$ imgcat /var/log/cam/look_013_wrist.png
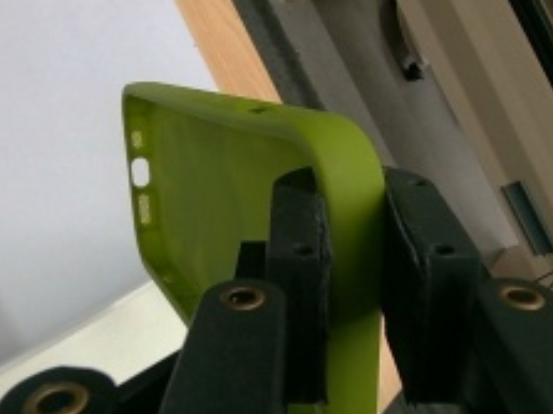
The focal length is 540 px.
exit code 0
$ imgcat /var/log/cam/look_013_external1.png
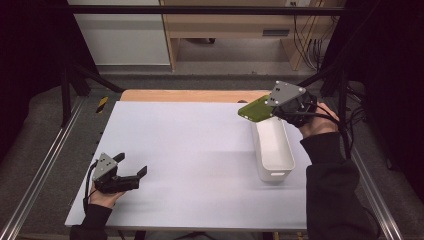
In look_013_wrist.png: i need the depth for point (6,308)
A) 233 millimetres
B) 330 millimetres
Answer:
B) 330 millimetres
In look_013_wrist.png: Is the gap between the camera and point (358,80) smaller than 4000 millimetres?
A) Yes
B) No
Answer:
A) Yes
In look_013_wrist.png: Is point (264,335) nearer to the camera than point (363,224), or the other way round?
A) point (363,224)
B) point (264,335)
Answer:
B) point (264,335)
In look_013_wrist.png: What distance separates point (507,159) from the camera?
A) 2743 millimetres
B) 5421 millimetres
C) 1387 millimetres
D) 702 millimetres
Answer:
C) 1387 millimetres
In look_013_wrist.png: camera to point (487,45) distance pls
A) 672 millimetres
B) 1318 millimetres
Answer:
B) 1318 millimetres
